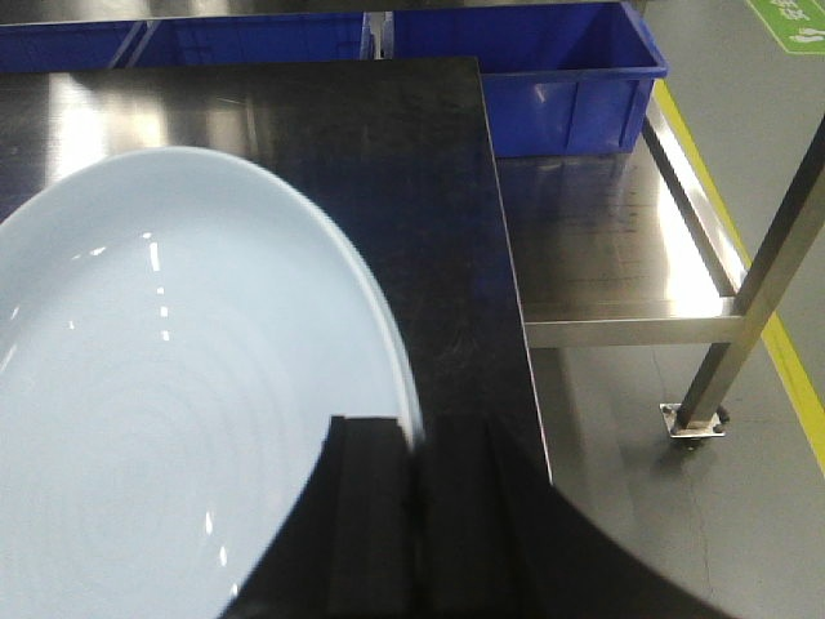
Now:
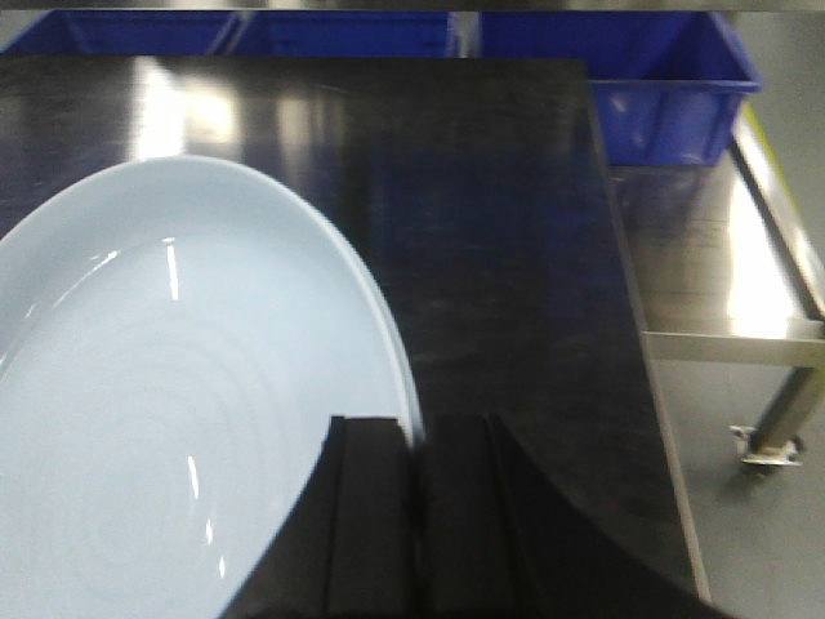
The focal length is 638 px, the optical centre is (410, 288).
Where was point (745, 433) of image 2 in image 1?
[673, 410]
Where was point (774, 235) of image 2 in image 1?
[688, 220]
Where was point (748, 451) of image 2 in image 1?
[676, 427]
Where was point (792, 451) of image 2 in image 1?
[717, 423]
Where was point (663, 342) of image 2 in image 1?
[592, 328]
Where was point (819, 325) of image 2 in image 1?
[732, 301]
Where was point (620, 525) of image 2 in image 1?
hidden
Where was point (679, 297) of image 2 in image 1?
[605, 284]
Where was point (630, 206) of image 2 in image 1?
[555, 199]
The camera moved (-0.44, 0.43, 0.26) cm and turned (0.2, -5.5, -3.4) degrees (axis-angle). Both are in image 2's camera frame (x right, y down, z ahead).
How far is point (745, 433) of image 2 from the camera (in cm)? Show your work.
In image 1: (673, 410)
Lens distortion: small
Corrected for the turn = (673, 410) rotated by (-0.2, 5.5, 3.4) degrees = (740, 436)
Parallax in x = 740 - 745 = -5 px, too small to triangulate
Depth by eye ≈ 112.3 cm
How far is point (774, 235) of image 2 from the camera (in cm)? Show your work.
In image 1: (688, 220)
Lens distortion: small
Corrected for the turn = (688, 220) rotated by (-0.2, 5.5, 3.4) degrees = (768, 238)
Parallax in x = 768 - 774 = -6 px, too small to triangulate
Depth by eye ≈ 101.1 cm
